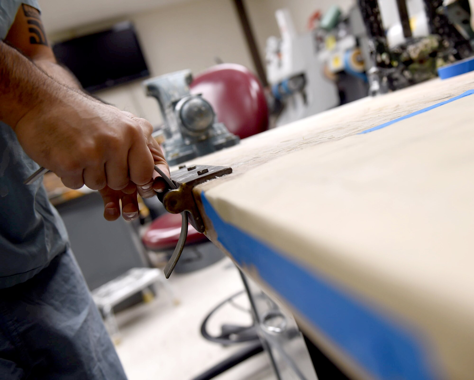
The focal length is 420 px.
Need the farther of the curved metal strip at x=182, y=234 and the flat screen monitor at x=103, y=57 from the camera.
the flat screen monitor
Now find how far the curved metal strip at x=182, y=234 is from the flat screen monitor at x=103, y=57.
367.2 cm
